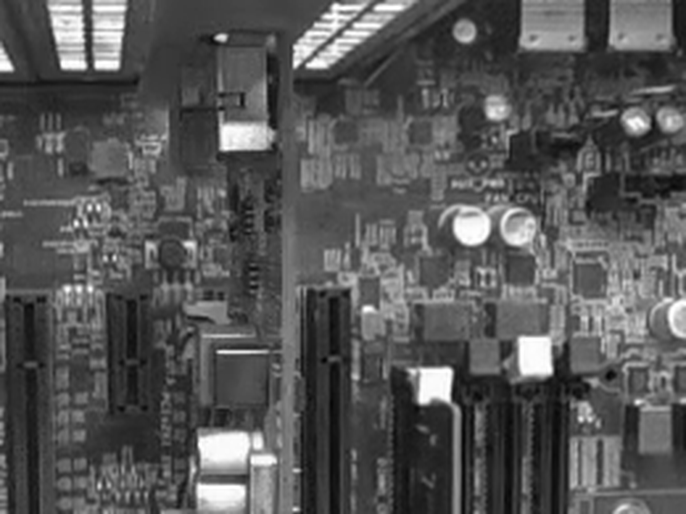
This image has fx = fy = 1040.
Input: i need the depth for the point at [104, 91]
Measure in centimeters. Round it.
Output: 21 centimeters.
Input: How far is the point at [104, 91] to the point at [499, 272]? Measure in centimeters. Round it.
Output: 9 centimeters.
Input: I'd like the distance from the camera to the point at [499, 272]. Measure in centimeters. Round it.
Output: 23 centimeters.
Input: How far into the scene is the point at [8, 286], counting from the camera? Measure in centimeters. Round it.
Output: 21 centimeters.
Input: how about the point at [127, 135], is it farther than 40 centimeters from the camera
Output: No.
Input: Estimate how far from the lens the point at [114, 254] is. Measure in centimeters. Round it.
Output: 21 centimeters.
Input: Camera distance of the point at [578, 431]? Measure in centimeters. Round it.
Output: 23 centimeters.
